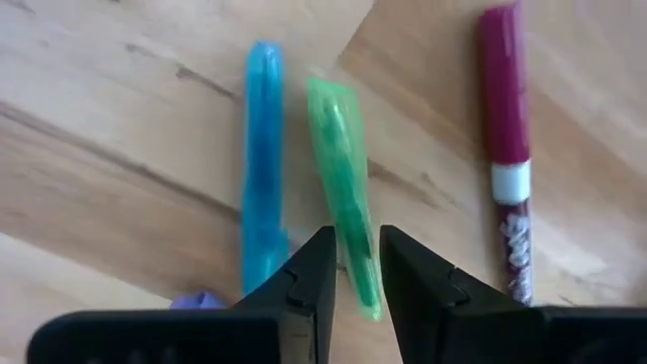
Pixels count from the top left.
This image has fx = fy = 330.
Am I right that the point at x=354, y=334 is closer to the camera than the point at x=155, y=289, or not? no
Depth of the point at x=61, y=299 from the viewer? 113 mm
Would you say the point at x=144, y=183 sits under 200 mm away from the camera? yes
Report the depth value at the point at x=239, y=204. 109 mm
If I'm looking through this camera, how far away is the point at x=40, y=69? 88 mm
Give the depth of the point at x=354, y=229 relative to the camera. 104 mm
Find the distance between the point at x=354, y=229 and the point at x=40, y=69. 98 mm
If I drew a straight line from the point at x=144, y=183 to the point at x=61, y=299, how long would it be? 55 mm
